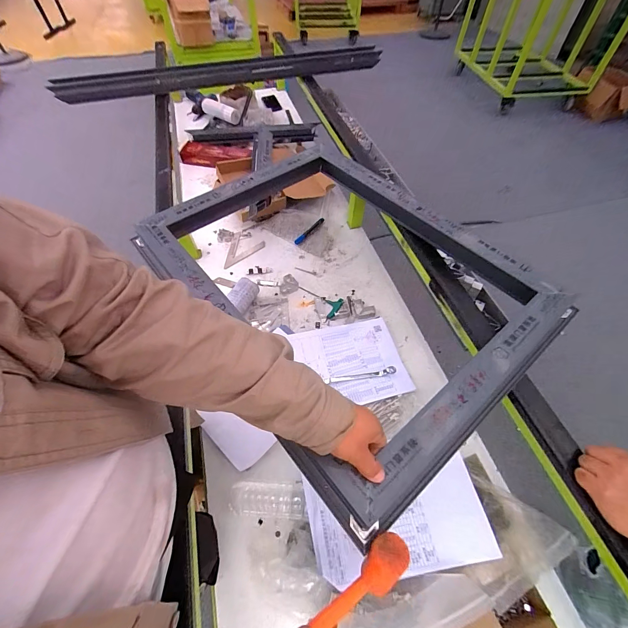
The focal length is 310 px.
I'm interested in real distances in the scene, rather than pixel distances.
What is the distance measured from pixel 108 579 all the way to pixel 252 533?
1.399 ft

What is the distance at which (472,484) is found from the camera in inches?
22.20

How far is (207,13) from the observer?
1.93 m

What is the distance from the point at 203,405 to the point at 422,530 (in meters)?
0.47

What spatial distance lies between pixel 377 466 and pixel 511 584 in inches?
13.74

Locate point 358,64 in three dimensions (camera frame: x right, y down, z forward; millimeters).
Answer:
(179, -1000, 1250)

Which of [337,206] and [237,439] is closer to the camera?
[237,439]

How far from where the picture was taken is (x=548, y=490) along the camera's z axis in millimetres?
1075

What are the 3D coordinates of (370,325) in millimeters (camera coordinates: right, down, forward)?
(151, 31, 835)

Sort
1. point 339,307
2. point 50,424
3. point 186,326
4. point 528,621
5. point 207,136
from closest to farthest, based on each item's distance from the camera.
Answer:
1. point 50,424
2. point 186,326
3. point 528,621
4. point 339,307
5. point 207,136

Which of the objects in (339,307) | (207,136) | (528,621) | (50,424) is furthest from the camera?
(207,136)

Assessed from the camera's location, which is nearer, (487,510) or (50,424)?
(50,424)

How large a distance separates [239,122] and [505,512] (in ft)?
5.63

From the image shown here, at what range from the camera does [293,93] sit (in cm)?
161.0

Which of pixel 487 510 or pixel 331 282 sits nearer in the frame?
pixel 487 510

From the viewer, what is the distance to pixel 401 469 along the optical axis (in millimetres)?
402

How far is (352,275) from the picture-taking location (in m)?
0.98

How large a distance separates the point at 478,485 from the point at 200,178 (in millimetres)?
1351

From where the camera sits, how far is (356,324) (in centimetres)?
83.9

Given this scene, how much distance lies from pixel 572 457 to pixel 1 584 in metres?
0.61

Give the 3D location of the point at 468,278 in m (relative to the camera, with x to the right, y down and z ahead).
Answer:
(0.350, -0.081, 0.706)

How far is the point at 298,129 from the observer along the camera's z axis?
132.4 cm

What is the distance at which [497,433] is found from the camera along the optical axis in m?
1.25
